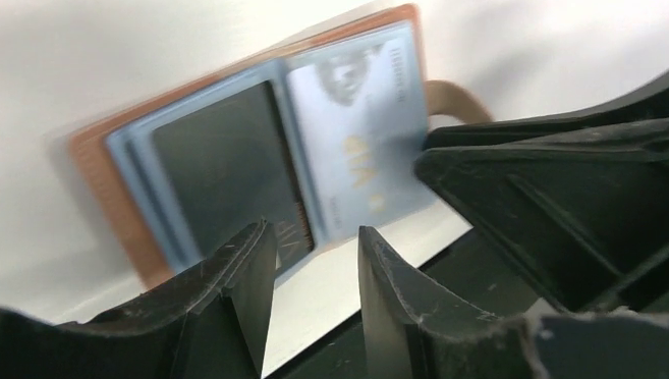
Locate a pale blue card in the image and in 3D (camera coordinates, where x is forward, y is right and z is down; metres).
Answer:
[360,128], at (0.206, 0.012, -0.028)

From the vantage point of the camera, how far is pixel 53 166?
13.9 cm

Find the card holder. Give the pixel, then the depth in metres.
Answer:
[109, 163], 0.148 metres

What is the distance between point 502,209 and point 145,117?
0.134 m

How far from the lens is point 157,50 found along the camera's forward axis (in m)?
0.149

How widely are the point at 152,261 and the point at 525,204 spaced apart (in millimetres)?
143

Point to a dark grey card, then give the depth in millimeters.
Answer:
[222, 163], 169 millimeters

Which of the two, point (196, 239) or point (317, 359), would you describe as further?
point (317, 359)

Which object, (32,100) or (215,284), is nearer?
(215,284)

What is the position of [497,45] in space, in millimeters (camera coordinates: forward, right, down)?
(280, 104, -92)

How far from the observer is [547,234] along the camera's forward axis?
0.166 meters

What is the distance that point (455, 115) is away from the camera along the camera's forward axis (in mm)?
255

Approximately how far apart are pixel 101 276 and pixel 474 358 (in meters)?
0.156

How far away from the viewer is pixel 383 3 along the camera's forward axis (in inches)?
8.22

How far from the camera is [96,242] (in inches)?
6.09

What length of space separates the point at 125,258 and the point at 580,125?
193 mm

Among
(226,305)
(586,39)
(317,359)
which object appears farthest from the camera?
(586,39)

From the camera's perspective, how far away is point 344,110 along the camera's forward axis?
19.7cm

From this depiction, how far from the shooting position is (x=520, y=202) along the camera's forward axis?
16.6 cm

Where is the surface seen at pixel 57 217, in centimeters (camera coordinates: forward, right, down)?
(14.4, -9.2, 0.9)
